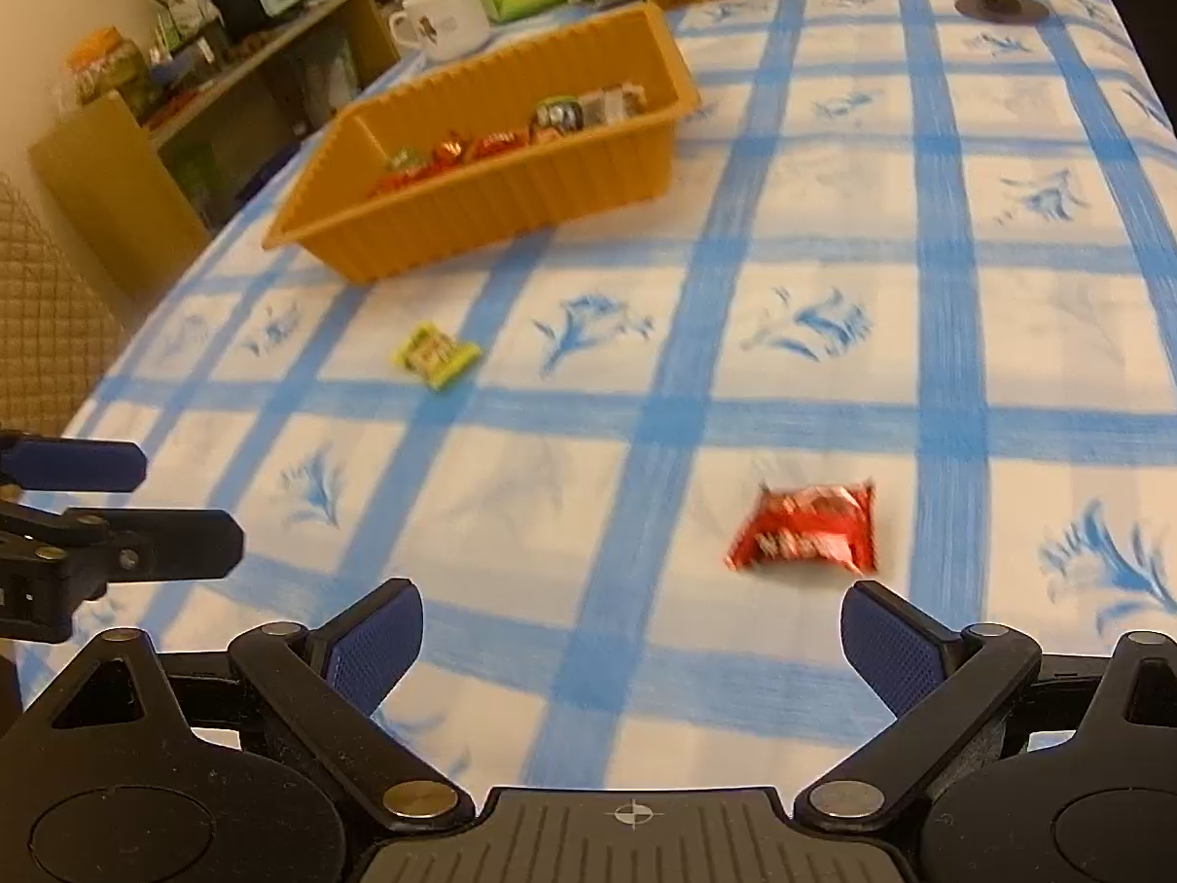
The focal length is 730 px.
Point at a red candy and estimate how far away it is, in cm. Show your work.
Position in the image: (826, 521)
Edges: (742, 530), (872, 526)
Span in pixels = sqrt((872 - 742)^2 + (530 - 526)^2) = 130 px
Physical span: about 4.6 cm
Distance = focal length * physical span / span in pixels = 730 * 4.6 / 130 = 25.8 cm
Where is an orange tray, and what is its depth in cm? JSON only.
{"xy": [610, 165], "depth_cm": 39.5}
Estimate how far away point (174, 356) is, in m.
0.48
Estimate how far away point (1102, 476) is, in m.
0.23
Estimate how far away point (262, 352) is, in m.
0.44
